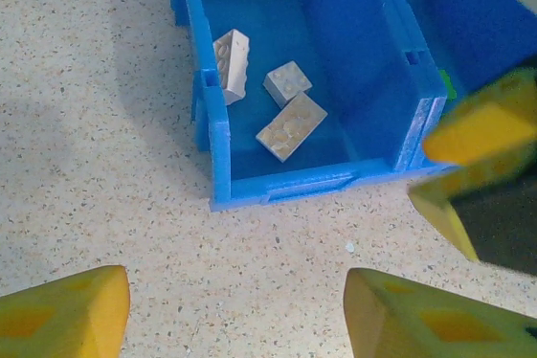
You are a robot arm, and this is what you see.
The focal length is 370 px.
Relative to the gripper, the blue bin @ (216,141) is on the left.
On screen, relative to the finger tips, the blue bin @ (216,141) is higher.
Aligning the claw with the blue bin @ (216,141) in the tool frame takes 1.2 cm left and 2.6 cm down.
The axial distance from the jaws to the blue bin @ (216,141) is 13.8 cm.
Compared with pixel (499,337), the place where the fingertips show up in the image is higher.
